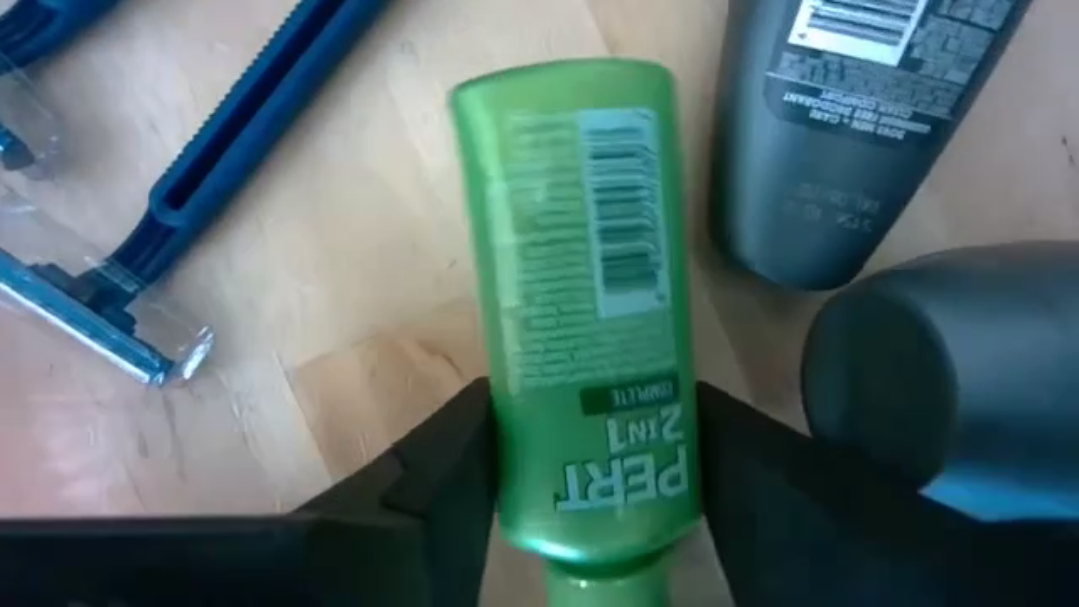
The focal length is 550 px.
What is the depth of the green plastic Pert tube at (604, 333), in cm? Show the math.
Actual size ~ 3.2 cm
Edges: (487, 346), (689, 325)
Size in the image = sqrt((689 - 487)**2 + (346 - 325)**2) = 203 px
Depth = focal length * actual size / size in the image = 550 * 3.2 / 203 = 8.7 cm
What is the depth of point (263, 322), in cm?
10.9
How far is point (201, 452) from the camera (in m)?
0.11
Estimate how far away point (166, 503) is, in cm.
11.4
